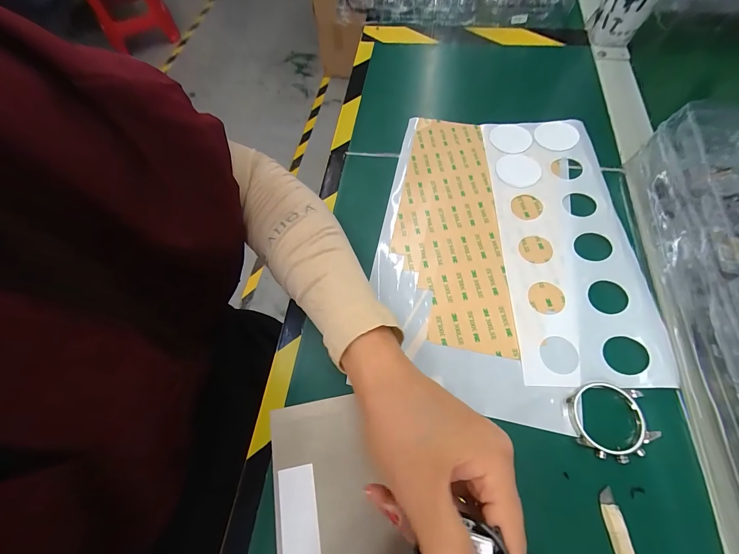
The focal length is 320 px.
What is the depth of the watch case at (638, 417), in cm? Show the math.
Edge pixels: (585, 383), (628, 462)
True size: about 6.2 cm
Size in pixels = sqrt((628 - 585)^2 + (462 - 383)^2) = 90 px
Distance from the camera = focal length * true size / size in pixels = 320 * 6.2 / 90 = 22.0 cm
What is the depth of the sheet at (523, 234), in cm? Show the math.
Edge pixels: (411, 121), (677, 386)
True size: about 34.9 cm
Size in pixels = sqrt((677 - 411)^2 + (386 - 121)^2) = 375 px
Distance from the camera = focal length * true size / size in pixels = 320 * 34.9 / 375 = 29.8 cm
